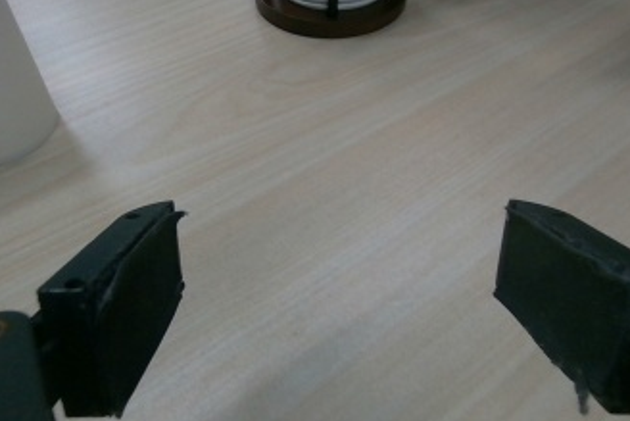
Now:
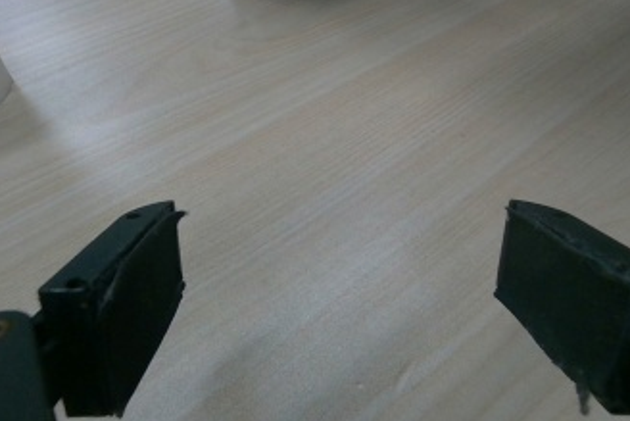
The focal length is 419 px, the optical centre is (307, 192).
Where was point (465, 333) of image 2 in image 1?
[478, 394]
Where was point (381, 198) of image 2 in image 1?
[404, 255]
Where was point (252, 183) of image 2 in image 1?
[284, 233]
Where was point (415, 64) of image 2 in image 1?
[439, 116]
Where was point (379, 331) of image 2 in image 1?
[399, 388]
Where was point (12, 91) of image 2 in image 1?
[59, 126]
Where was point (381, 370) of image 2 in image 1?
out of view
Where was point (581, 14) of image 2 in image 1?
[599, 70]
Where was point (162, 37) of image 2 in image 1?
[198, 76]
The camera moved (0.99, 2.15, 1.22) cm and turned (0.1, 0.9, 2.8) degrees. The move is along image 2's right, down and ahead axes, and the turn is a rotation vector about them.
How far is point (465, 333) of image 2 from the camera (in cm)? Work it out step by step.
Match in image 1: (478, 394)
Lens distortion: small
Corrected for the turn = (478, 394) rotated by (-0.1, -0.9, -2.8) degrees = (480, 385)
Parallax in y = 385 - 333 = 52 px
Pixels from centre = 385 - 192 = 193 px
Depth = (focal length × move down - pixels from centre × move ahead) / parallax = (419 × 2.15 - 193 × 1.22) / 52 = (900.85 - 235.46) / 52 = 665.39 / 52 = 12.8 cm
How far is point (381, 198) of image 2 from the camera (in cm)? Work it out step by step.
Match in image 1: (404, 255)
Lens distortion: small
Corrected for the turn = (404, 255) rotated by (-0.1, -0.9, -2.8) degrees = (400, 251)
Parallax in y = 251 - 198 = 53 px
Pixels from centre = 251 - 192 = 59 px
Depth = (focal length × move down - pixels from centre × move ahead) / parallax = (419 × 2.15 - 59 × 1.22) / 53 = (900.85 - 71.98) / 53 = 828.87 / 53 = 15.6 cm
